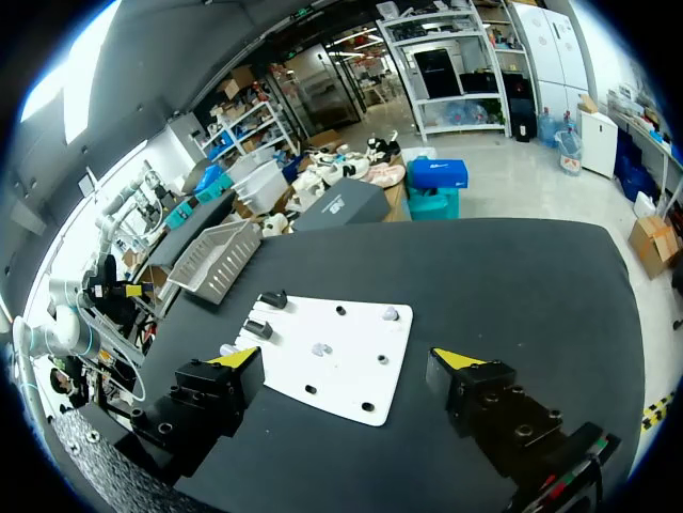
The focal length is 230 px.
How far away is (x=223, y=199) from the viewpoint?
4.500 ft

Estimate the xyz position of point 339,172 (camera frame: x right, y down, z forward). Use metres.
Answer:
(-0.028, -0.414, 0.912)

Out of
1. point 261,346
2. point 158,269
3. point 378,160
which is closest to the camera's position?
point 261,346

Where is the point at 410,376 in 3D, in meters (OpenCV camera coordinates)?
(0.074, 0.126, 0.233)

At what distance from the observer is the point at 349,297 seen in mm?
348

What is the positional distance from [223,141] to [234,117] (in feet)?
2.830

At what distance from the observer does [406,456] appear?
0.560 feet

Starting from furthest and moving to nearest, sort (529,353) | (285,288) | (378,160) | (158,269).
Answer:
1. (158,269)
2. (378,160)
3. (285,288)
4. (529,353)

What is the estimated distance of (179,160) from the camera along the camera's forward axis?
3467mm

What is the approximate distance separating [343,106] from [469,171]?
3623 millimetres

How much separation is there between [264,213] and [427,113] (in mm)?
2428

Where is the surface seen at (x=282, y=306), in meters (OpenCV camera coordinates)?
(-0.109, 0.064, 0.368)

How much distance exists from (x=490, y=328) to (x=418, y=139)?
313.1 cm

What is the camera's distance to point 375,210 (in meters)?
0.808

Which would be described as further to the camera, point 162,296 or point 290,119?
point 290,119

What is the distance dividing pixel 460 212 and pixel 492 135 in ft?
5.795

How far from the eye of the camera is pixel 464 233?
0.335 meters

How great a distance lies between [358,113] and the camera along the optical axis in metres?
4.113

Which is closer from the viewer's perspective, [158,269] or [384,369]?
[384,369]

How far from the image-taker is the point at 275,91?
2442mm

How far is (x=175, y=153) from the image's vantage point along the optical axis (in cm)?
333.3

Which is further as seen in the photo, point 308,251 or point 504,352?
point 308,251

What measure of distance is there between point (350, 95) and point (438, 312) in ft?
16.937
